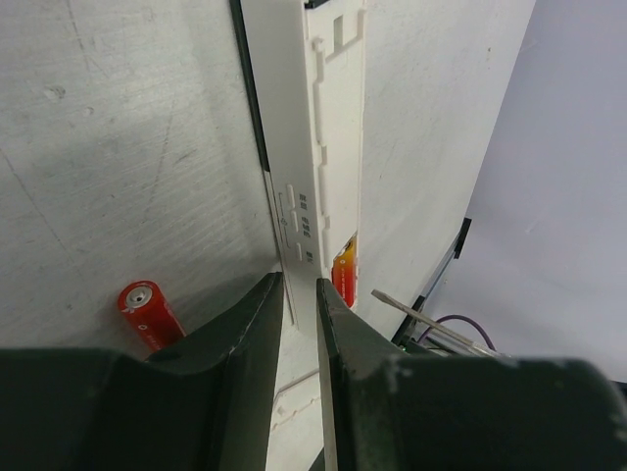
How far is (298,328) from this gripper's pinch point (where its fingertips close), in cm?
6.0

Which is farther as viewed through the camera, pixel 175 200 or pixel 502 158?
pixel 502 158

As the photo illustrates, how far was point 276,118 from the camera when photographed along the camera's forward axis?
0.352 ft

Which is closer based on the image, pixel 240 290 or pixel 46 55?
pixel 46 55

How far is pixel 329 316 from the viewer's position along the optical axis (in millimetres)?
101

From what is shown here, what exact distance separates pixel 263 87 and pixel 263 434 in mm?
93

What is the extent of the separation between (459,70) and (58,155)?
0.928 ft

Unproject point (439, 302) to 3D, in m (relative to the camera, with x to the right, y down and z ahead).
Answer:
(0.272, 0.133, 0.818)

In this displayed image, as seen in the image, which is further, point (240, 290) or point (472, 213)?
point (472, 213)

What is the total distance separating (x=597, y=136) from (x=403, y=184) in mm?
417

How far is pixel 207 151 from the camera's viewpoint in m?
0.102

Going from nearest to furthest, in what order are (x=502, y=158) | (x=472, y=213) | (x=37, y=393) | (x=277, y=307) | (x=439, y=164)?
1. (x=37, y=393)
2. (x=277, y=307)
3. (x=439, y=164)
4. (x=502, y=158)
5. (x=472, y=213)

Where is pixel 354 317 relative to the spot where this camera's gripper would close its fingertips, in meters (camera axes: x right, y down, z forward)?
(0.016, 0.003, -0.048)

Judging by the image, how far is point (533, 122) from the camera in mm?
546

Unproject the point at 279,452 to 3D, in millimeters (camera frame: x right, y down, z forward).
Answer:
(-22, 146, 262)

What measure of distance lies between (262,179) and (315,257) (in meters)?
0.034

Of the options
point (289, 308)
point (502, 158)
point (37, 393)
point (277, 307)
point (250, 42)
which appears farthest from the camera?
point (502, 158)

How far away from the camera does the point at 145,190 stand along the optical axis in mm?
90

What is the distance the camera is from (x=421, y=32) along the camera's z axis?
194mm

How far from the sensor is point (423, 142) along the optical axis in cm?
27.1

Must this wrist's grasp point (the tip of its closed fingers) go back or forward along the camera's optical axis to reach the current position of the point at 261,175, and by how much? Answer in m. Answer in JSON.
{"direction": "back", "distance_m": 0.023}

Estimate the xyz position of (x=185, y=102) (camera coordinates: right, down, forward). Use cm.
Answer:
(-3.0, -3.2, 9.0)

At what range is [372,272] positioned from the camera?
288mm

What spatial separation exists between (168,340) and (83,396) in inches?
3.11

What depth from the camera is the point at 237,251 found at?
13.2cm

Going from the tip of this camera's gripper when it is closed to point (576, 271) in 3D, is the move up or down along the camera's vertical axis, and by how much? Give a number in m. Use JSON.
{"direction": "down", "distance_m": 0.035}
